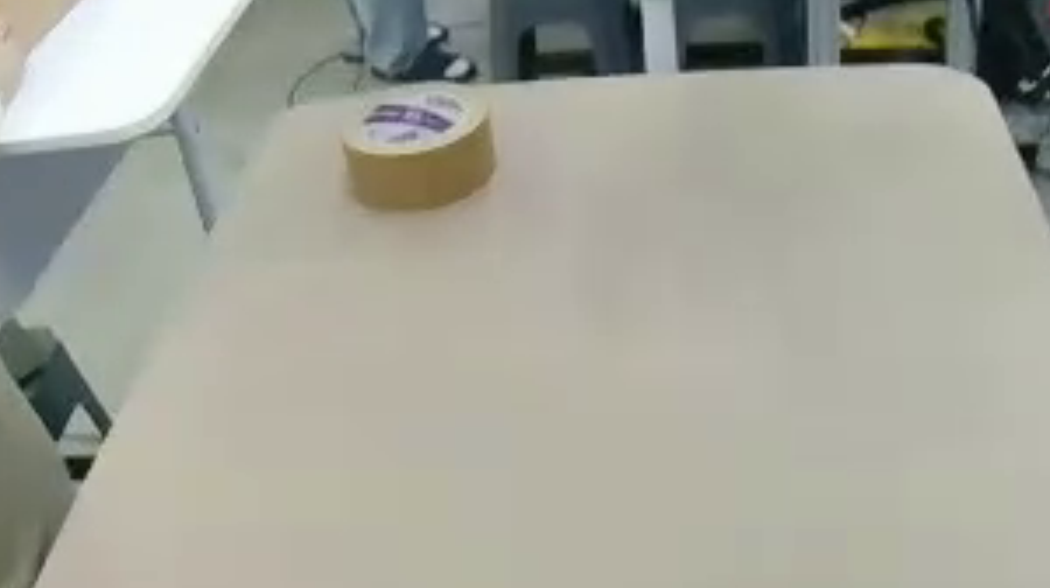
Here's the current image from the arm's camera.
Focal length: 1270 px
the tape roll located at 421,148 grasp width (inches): 4
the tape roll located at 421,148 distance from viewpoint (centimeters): 89
